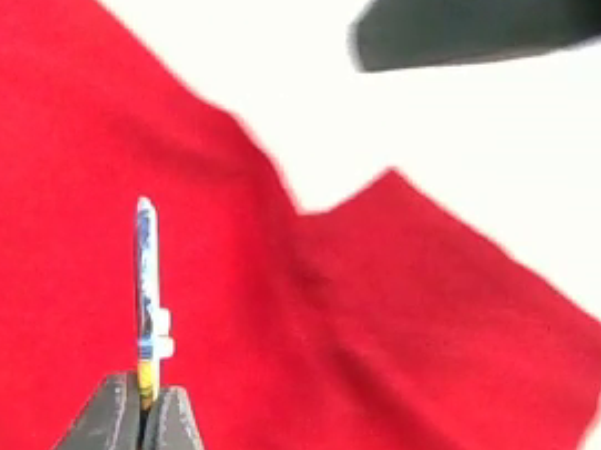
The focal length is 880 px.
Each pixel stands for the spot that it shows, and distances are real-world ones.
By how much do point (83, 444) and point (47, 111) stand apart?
36.4cm

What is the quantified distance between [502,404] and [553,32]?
269 mm

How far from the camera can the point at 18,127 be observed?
16.94 inches

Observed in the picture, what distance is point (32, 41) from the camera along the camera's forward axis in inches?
18.30

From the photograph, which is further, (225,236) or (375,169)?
(375,169)

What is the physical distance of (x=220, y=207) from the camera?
457 millimetres

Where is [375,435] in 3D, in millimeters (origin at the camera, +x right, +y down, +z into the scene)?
(36, 102, 423)

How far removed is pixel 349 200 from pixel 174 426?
402 mm

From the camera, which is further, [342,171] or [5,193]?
[342,171]

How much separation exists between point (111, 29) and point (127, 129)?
7.2cm

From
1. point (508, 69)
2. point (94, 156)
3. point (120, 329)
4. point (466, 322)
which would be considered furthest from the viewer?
point (508, 69)

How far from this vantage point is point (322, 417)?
41.6cm

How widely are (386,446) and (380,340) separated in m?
0.061

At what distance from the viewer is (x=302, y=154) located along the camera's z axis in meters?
0.518

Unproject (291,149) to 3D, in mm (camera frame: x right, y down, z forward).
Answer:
(-6, -43, 516)

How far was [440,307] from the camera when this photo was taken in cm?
49.7

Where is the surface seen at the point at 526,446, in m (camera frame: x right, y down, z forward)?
(0.117, 0.116, 0.466)

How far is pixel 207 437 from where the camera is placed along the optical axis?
1.266ft

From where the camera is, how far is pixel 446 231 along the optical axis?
532 millimetres

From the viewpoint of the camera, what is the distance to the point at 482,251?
21.14 inches

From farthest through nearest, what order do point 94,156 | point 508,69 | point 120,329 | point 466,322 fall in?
point 508,69 → point 466,322 → point 94,156 → point 120,329

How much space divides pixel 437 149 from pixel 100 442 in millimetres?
488

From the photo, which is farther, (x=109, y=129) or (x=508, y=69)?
(x=508, y=69)
